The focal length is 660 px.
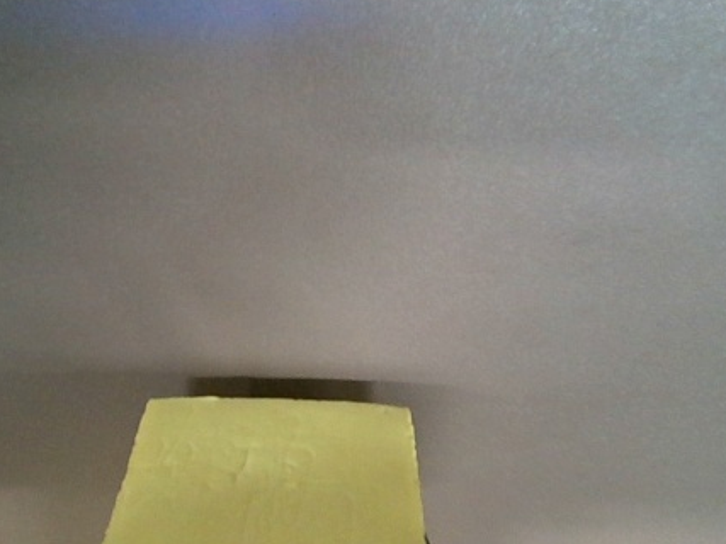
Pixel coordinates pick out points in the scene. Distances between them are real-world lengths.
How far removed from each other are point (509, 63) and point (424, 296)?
5.5cm

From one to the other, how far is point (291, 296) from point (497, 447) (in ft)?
0.235

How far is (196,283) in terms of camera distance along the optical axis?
6.10 inches

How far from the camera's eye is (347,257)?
6.06 inches

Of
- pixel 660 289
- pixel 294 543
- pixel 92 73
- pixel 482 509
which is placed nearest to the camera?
pixel 294 543

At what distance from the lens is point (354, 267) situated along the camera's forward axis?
0.509ft

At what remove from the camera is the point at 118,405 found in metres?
0.168

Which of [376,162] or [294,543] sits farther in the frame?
[376,162]

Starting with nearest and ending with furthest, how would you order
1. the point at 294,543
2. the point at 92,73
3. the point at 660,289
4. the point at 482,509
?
the point at 294,543 → the point at 92,73 → the point at 660,289 → the point at 482,509

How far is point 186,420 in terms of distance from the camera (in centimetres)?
14.0

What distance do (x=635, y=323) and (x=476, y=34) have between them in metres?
0.080

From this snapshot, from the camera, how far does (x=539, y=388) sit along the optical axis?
172 mm

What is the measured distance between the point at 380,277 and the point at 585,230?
0.048 m

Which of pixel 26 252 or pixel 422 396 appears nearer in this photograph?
pixel 26 252

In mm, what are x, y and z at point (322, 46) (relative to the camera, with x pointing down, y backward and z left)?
(-45, -135, 8)

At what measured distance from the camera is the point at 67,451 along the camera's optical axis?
174 mm

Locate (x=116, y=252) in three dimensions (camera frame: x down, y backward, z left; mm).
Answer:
(-5, -151, 58)

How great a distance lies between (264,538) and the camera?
0.114m

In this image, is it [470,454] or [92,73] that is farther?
[470,454]

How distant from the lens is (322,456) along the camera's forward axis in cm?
13.3

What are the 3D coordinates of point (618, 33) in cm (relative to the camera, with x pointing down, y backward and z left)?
(-4.8, -13.7, -5.1)

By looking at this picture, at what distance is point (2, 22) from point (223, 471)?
0.329 ft
